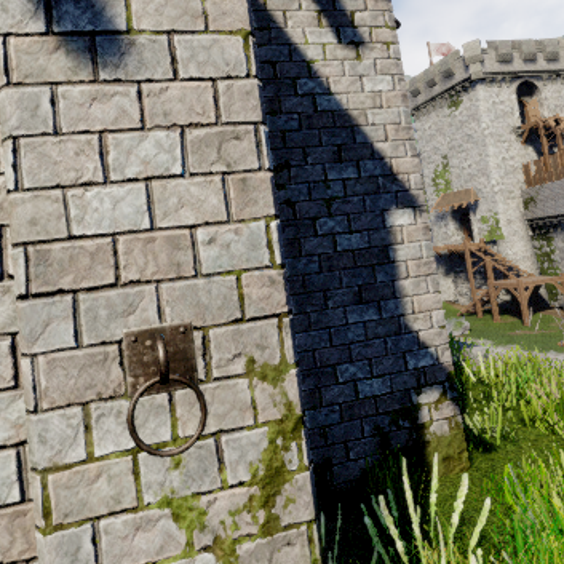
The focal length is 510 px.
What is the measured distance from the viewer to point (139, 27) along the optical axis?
1769 mm

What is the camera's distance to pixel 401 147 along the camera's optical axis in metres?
5.62

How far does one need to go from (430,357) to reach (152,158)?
4.59 meters

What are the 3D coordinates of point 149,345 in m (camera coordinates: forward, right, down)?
(1.79, -0.47, 0.21)

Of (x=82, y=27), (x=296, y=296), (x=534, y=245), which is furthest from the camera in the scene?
(x=534, y=245)

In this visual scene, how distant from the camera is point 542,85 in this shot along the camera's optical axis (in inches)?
1825

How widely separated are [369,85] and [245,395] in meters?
4.54

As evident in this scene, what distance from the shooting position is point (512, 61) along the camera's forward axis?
44715 mm

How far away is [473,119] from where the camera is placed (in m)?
45.5

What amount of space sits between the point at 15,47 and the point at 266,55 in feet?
12.7

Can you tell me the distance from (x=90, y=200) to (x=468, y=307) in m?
46.6

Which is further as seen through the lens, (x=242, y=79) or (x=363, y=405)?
(x=363, y=405)

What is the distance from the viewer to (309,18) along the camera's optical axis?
5.26 metres

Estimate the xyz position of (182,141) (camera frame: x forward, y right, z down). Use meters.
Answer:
(1.83, -0.37, -0.53)

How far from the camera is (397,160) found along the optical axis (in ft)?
18.4

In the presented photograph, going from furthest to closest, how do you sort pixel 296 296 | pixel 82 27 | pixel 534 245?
pixel 534 245
pixel 296 296
pixel 82 27

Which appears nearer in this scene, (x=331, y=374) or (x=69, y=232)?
(x=69, y=232)

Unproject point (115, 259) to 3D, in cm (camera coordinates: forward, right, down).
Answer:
(176, -59, -8)

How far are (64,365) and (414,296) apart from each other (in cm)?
450

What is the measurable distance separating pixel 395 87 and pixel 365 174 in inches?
43.0

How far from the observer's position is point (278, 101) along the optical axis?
515cm

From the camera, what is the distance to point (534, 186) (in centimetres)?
4445

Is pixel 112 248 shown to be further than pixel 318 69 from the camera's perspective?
No
